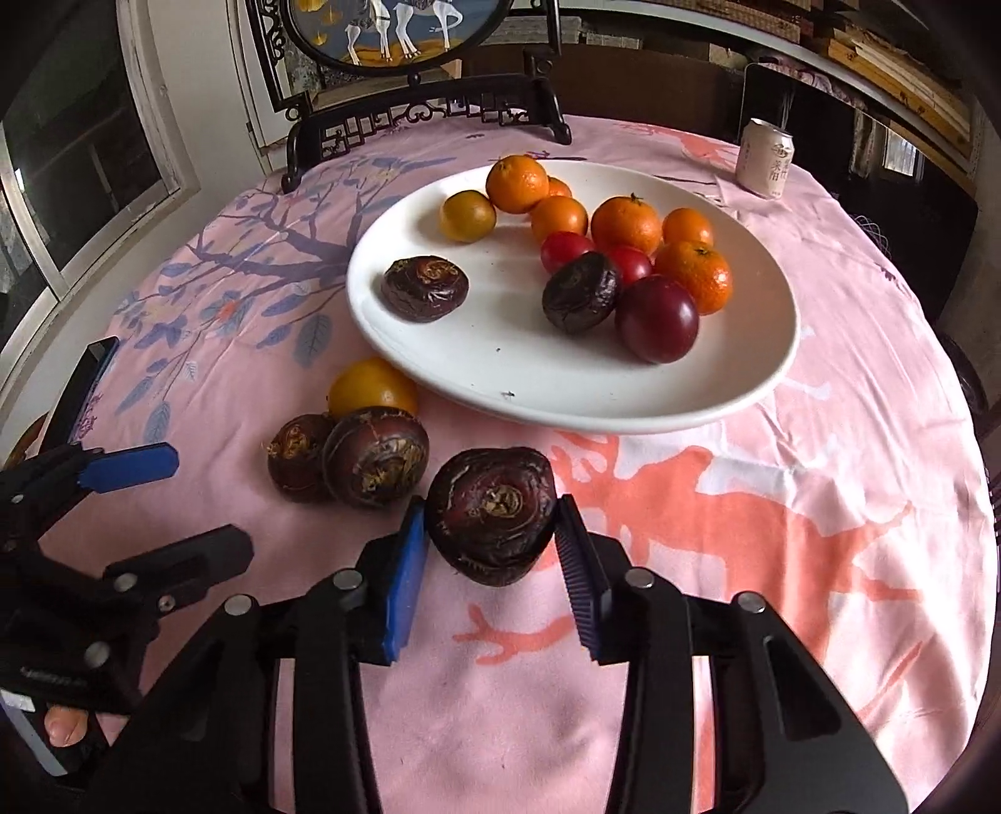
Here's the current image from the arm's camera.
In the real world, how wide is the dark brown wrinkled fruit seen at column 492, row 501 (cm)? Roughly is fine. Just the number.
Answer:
4
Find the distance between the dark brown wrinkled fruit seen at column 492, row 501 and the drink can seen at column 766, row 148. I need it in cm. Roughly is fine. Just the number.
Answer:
46
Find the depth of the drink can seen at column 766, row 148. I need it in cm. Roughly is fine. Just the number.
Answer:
27
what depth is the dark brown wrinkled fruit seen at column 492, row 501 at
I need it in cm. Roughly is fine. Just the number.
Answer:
11
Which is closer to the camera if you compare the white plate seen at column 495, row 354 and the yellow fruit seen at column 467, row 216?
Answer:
white plate
